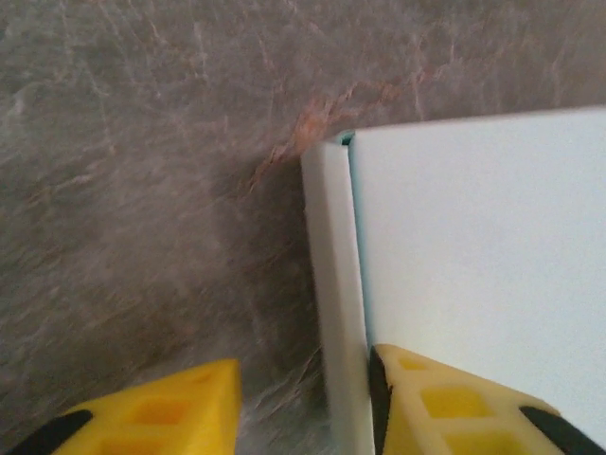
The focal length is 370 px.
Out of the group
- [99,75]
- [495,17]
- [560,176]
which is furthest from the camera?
[495,17]

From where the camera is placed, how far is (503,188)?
4.89 inches

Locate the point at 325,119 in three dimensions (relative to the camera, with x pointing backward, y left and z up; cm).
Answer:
(-13.2, -1.0, 3.8)

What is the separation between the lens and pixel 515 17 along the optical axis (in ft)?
0.68

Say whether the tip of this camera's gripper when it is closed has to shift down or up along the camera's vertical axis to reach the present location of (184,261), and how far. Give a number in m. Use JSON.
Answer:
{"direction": "up", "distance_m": 0.025}

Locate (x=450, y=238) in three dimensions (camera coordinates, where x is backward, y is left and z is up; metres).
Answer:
(-0.116, -0.048, -0.003)

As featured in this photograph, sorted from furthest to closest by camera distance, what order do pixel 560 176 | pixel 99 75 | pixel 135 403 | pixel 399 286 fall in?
1. pixel 560 176
2. pixel 399 286
3. pixel 99 75
4. pixel 135 403

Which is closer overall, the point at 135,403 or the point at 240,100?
the point at 135,403

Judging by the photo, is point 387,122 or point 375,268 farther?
point 387,122

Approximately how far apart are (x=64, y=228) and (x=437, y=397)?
0.09m

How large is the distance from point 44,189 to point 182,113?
0.129ft

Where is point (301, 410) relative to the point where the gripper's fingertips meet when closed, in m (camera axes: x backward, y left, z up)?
(-0.038, 0.000, -0.030)

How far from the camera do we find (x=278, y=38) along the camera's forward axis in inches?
4.72

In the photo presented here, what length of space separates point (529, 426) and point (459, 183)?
76 mm

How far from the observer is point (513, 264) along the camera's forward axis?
12.7cm

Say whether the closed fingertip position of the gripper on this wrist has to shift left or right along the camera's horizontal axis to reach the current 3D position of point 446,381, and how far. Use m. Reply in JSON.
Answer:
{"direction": "right", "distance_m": 0.028}

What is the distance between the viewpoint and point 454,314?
0.384ft

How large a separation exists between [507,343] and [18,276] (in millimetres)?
144

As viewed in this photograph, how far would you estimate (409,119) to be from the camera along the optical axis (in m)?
0.16

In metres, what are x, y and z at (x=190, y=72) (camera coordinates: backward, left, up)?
(-0.104, 0.030, 0.044)

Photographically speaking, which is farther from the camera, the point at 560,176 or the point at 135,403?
the point at 560,176

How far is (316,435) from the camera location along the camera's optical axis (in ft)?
0.45

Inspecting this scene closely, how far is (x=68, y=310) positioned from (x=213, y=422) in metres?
0.05

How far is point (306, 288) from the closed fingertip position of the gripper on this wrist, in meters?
0.04

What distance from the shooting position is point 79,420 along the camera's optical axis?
63 millimetres

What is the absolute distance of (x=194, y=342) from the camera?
10.8 cm
